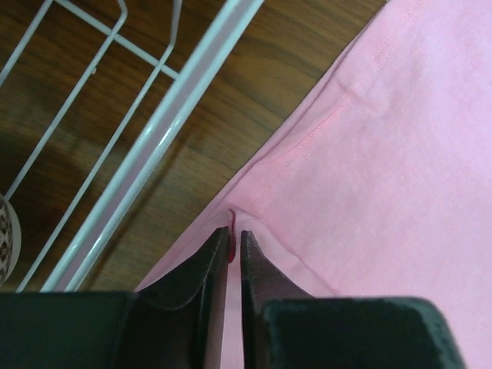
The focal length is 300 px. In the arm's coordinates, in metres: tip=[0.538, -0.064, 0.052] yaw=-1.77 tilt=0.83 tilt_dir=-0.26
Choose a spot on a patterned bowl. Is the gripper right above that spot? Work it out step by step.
Patterned bowl: at (9, 221)
Going straight down, the gripper lands at: (232, 227)
Error right in the image ≈ -0.098 m
Error up in the image ≈ 0.010 m
Image right, in the arm's axes = (cos(yaw), sin(yaw)) = (cos(-1.77), sin(-1.77)) = (-0.198, -0.980)
Image up, in the arm's axes = (-sin(yaw), cos(yaw)) = (0.980, -0.198)
Move = error right * image right + error up * image up = -0.098 * (-0.198, -0.980) + 0.010 * (0.980, -0.198) = (0.029, 0.094) m
Target = tip + move = (0.538, -0.064) + (0.029, 0.094) = (0.567, 0.030) m
Length of the move = sqrt(0.029^2 + 0.094^2) = 0.098 m
Lined up (within 0.02 m)? 0.098 >= 0.02, so no
